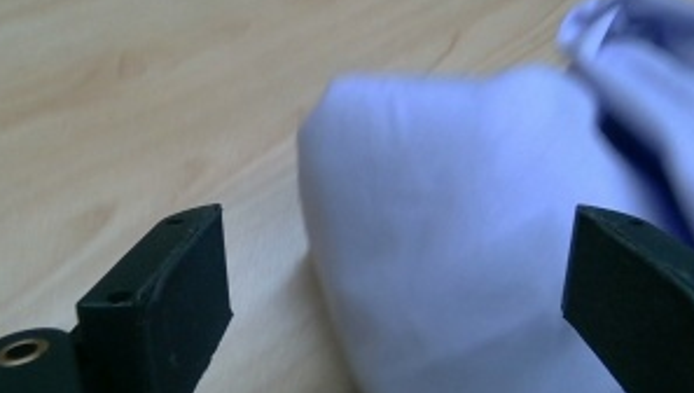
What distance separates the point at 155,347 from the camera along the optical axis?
6.8 centimetres

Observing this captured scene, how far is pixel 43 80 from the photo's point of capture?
20.1cm

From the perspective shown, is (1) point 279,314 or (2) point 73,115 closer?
(1) point 279,314

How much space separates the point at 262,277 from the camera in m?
0.17

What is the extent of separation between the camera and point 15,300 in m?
0.15

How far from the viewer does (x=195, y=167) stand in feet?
0.62

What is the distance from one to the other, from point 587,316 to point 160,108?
172mm

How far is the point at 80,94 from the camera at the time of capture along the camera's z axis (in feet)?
0.66

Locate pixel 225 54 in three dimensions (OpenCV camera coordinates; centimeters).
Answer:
(-5.3, -6.2, 22.4)

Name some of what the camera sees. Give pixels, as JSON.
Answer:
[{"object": "cloth", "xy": [470, 281]}]

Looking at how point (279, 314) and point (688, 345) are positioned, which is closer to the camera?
point (688, 345)

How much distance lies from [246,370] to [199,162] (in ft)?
0.26

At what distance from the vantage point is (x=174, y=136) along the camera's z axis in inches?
7.71

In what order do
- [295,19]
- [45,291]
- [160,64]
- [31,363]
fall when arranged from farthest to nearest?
[295,19]
[160,64]
[45,291]
[31,363]

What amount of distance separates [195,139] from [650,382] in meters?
0.17

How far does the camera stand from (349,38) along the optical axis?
243 mm

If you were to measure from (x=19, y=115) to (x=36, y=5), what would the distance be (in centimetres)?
6.4

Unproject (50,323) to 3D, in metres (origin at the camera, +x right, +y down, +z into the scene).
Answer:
(-0.089, 0.038, 0.151)
